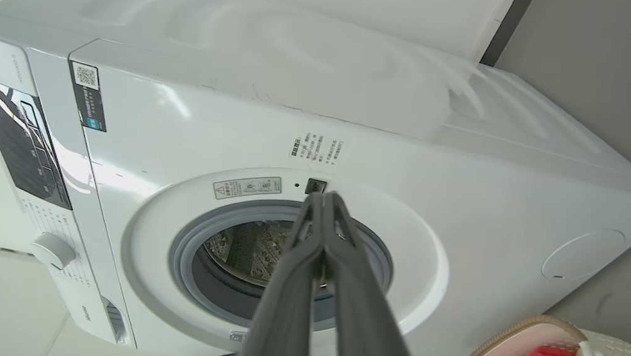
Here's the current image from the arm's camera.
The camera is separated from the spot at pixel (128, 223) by 38.8 centimetres.
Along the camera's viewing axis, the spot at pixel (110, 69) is 26.4 centimetres out.
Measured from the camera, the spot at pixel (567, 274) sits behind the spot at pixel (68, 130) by 13.9 centimetres.
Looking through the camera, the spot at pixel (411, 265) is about 45.8 centimetres away.
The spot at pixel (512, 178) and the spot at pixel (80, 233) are 53.7 centimetres apart.
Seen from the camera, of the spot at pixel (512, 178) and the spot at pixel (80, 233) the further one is the spot at pixel (80, 233).
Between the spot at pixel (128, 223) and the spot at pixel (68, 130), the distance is 13.5 centimetres.
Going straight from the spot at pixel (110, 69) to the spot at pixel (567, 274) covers 62.9 centimetres.
